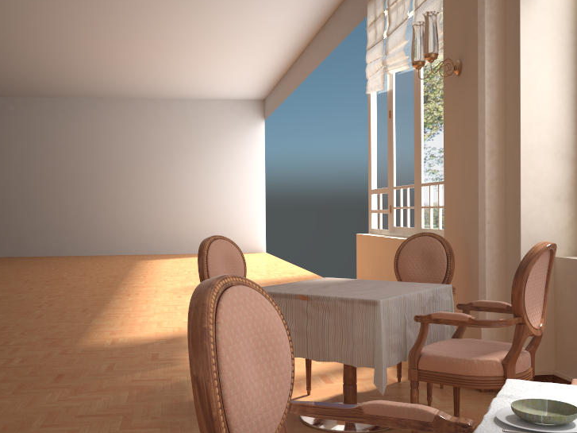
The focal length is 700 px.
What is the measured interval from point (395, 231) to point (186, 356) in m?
2.97

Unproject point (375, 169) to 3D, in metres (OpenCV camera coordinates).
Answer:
(0.99, -0.53, 8.06)

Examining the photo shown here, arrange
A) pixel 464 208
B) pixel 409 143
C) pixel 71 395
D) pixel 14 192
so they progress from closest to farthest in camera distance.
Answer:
pixel 71 395 < pixel 464 208 < pixel 409 143 < pixel 14 192

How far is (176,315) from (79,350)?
1.94m

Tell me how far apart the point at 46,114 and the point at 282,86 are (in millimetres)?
6320

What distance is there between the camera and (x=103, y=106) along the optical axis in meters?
17.8

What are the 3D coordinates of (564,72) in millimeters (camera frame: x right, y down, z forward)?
(1547, -805, 4021)

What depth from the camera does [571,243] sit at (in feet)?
13.2

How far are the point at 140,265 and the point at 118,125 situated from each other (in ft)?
16.8

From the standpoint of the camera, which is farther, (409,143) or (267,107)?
(267,107)

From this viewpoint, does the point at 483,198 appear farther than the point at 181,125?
No

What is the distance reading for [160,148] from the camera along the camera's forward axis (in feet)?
59.1

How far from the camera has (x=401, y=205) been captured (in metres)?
7.17

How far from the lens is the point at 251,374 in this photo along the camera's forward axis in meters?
1.47

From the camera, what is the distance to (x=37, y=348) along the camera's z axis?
18.1 feet

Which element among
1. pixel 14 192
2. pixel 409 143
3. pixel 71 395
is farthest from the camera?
pixel 14 192

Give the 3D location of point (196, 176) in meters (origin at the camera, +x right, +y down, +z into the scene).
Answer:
(-2.39, -1.03, 18.16)

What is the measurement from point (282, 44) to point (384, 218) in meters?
5.70

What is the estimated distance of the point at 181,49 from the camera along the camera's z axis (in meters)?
12.6

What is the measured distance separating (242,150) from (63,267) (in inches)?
243

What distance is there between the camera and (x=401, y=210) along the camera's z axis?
7.16 m

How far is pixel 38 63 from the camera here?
44.5 feet

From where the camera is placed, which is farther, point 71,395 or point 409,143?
point 409,143
